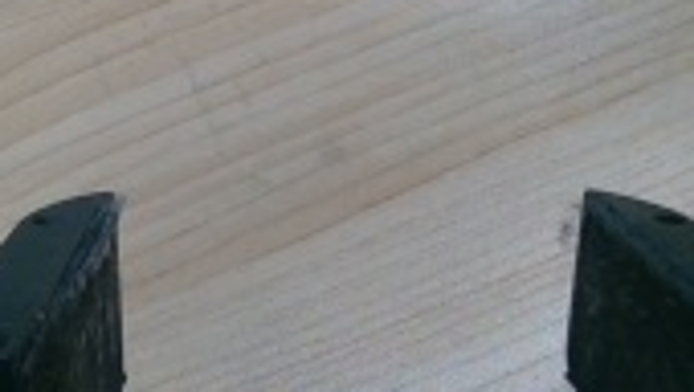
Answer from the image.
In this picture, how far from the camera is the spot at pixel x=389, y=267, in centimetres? I'd estimate 16.8cm.
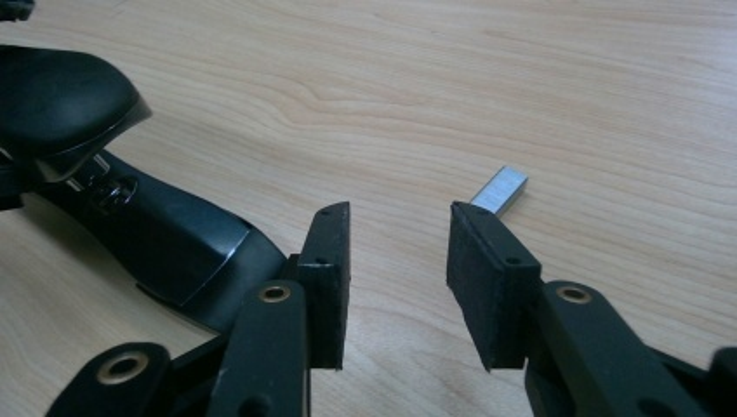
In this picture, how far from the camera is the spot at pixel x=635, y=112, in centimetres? I'd estimate 20.1cm.
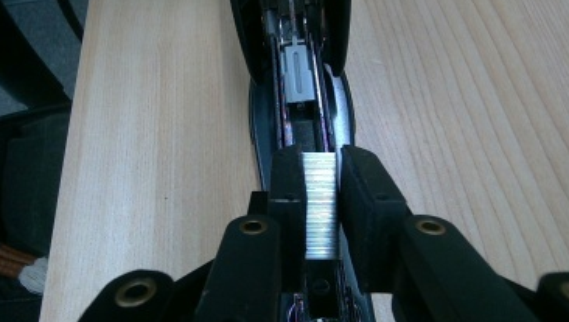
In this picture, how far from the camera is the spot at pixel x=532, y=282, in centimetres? I'd estimate 14.3cm.
